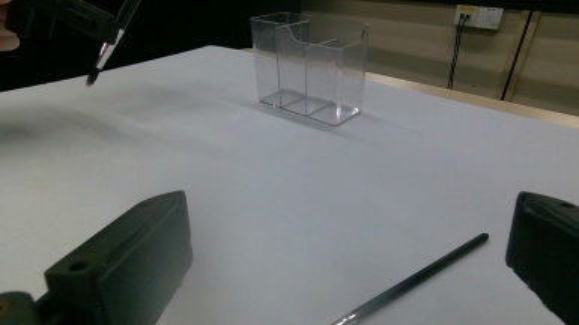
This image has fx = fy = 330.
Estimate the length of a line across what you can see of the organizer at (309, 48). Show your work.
True size ≈ 13.1 cm
Opposite edges: (256, 63), (364, 73)
Apparent size = √((364 - 256)² + (73 - 63)²) = 108 px
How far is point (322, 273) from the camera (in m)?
0.201
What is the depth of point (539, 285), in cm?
8.0
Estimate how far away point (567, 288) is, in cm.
7.2
